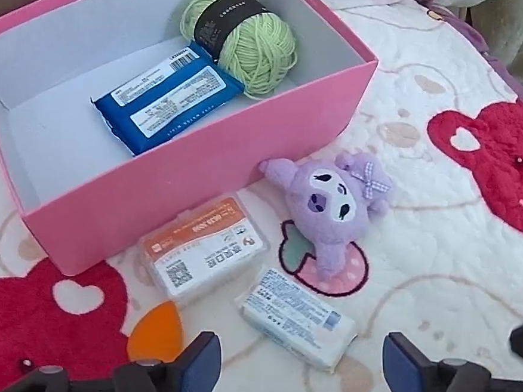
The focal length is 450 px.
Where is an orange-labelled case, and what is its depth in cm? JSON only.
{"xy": [202, 249], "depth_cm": 32.3}
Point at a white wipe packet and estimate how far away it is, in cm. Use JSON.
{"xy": [298, 317], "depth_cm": 32.2}
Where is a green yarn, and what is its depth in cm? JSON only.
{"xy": [246, 41], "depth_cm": 37.0}
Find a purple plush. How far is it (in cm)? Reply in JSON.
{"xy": [333, 210], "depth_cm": 35.0}
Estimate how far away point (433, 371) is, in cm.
10.7
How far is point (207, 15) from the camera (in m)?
0.377
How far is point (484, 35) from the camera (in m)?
0.808
